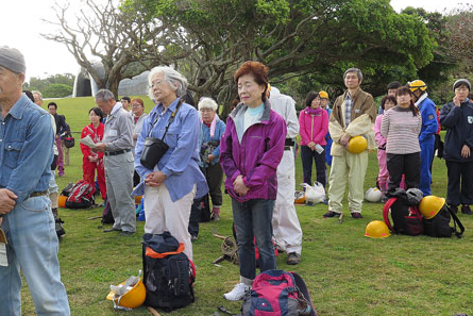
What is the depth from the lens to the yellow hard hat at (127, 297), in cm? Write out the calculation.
Edges: (106, 296), (146, 296)
Actual size across the line of sight ≈ 37.0 cm
Size in the image = 146 − 106 = 40 px
Focal length ≈ 440 px
Distance from the camera = focal length × actual size ÷ size in the image = 440 × 37.0 ÷ 40 = 407.0 cm
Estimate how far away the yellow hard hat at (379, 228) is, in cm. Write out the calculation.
Edges: (365, 231), (390, 231)
Actual size across the line of sight ≈ 37.5 cm
Size in the image = 390 − 365 = 25 px
Distance from the camera = focal length × actual size ÷ size in the image = 440 × 37.5 ÷ 25 = 660.0 cm
